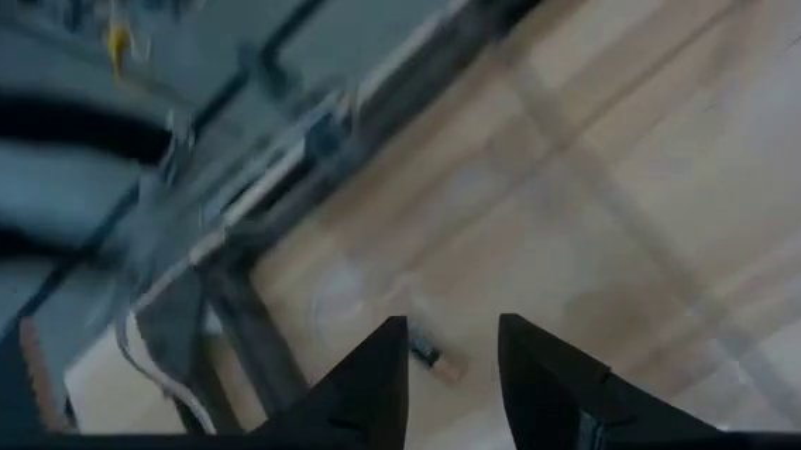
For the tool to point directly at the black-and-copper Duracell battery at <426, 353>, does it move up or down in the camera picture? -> Down.
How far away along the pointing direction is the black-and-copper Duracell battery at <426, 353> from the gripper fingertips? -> 10.2 centimetres.
